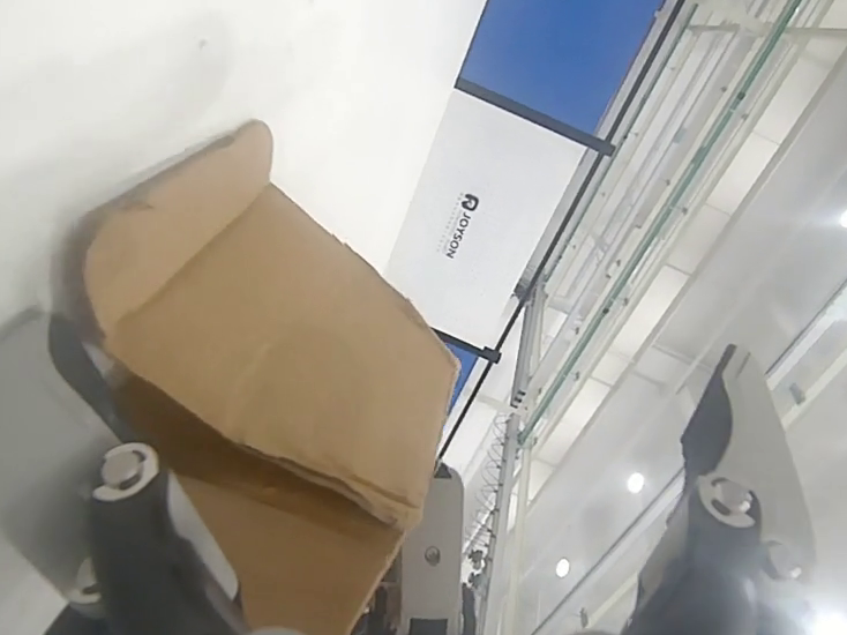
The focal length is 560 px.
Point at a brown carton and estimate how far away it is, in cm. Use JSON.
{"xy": [290, 385], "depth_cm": 12.9}
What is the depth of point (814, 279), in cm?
457.0
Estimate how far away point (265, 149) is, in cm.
15.2
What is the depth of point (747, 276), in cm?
518.6
